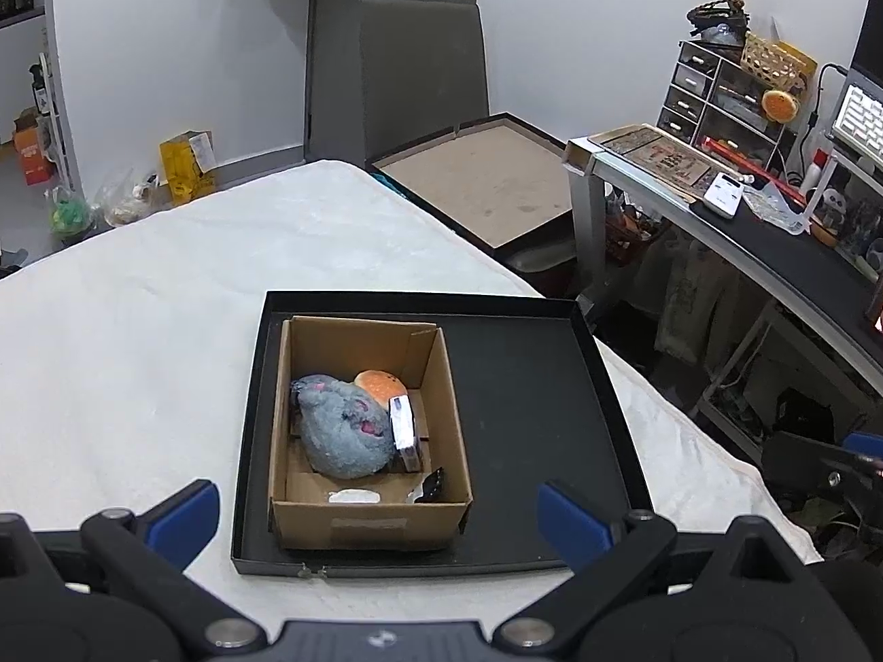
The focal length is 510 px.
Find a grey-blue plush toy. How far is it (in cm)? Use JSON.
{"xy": [342, 431], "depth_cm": 42.1}
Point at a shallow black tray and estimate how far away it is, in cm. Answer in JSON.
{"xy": [529, 414], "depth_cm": 53.3}
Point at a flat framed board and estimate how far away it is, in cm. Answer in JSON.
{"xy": [482, 183], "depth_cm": 88.3}
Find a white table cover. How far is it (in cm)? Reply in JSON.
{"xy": [81, 346], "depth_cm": 55.4}
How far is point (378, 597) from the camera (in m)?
0.39
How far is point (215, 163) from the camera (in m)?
1.53
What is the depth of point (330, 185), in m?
0.84
